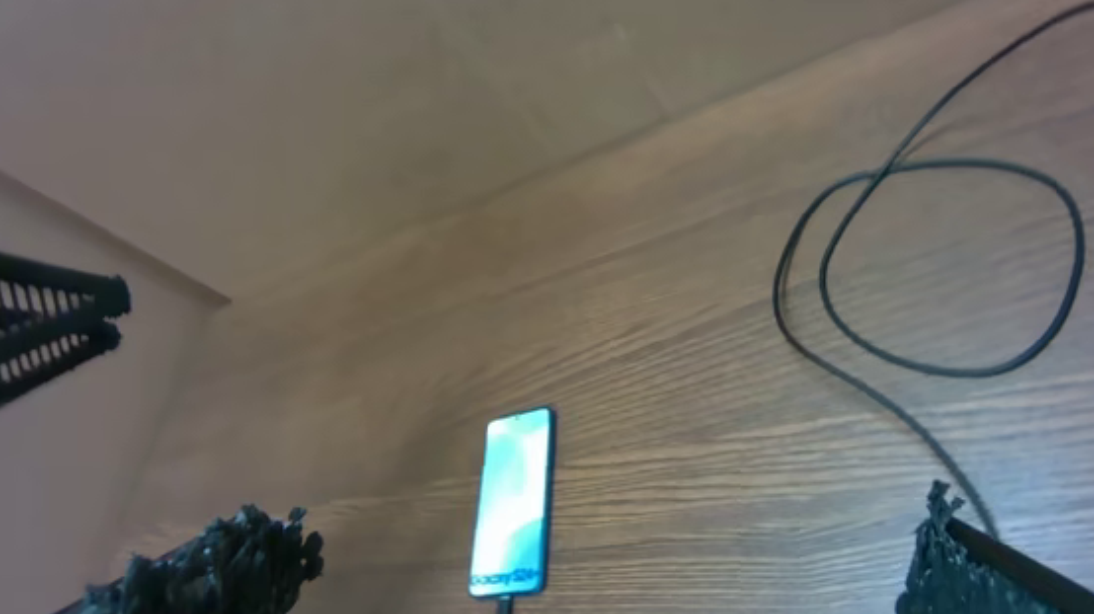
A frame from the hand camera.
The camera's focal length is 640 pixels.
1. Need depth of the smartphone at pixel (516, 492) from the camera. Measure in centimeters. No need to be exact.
Approximately 56 centimeters.
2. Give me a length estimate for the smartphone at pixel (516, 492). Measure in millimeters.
Maybe 160 millimeters.
